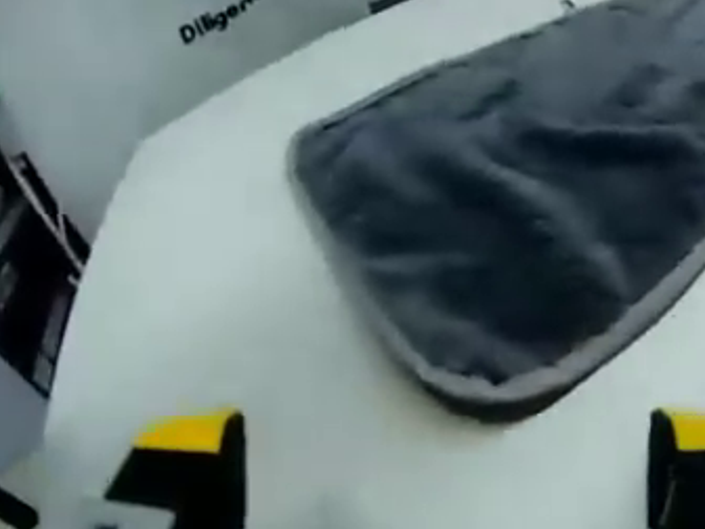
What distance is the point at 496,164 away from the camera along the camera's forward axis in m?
0.234

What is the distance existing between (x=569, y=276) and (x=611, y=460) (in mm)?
79

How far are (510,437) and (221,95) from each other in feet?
2.892

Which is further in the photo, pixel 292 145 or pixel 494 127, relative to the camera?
pixel 292 145

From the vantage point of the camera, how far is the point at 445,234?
0.706ft

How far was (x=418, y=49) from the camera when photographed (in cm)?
51.9

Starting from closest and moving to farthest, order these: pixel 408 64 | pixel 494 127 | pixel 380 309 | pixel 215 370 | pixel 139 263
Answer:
pixel 380 309 → pixel 215 370 → pixel 494 127 → pixel 139 263 → pixel 408 64

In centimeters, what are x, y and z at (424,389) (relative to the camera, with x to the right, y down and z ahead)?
(2.7, 5.0, 17.0)

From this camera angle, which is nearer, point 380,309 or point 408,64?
point 380,309

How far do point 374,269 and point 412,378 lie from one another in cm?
6.5

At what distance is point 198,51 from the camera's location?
7.574 ft

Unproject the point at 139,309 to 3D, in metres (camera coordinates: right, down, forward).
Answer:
(-0.175, 0.039, 0.329)

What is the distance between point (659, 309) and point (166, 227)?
423mm

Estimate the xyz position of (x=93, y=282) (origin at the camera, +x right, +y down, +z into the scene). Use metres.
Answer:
(-0.289, 0.027, 0.426)

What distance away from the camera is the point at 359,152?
0.322 metres

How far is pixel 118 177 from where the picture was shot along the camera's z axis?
7.590 feet

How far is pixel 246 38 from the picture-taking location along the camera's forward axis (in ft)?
7.013

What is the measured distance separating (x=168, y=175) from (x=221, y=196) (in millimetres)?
212

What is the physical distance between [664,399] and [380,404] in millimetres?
108

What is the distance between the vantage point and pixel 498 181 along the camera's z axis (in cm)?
22.2

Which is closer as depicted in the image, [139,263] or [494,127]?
[494,127]

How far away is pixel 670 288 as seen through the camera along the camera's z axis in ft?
0.460

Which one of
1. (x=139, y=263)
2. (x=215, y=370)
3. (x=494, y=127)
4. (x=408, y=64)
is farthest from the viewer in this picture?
(x=408, y=64)
